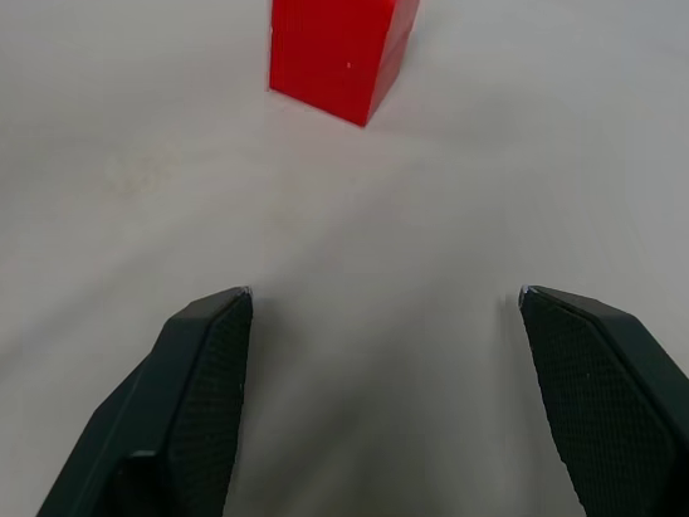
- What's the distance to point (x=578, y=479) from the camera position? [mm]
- 78mm
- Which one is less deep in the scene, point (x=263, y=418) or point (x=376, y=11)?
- point (x=263, y=418)
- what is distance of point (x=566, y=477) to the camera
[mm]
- 96mm
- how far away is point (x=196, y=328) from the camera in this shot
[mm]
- 75mm
